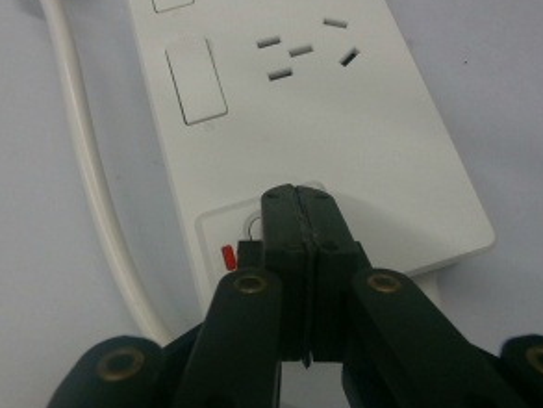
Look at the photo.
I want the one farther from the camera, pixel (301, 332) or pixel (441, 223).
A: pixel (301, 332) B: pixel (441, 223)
B
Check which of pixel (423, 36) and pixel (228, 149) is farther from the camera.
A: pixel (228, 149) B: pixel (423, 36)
B
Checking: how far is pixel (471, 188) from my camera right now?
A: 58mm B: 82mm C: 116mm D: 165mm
C
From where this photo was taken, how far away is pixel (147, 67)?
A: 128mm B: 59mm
A
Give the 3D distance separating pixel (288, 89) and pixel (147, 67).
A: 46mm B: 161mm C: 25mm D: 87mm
A
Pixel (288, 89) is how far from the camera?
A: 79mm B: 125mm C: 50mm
B
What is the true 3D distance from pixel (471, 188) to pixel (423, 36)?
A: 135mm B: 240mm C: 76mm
C
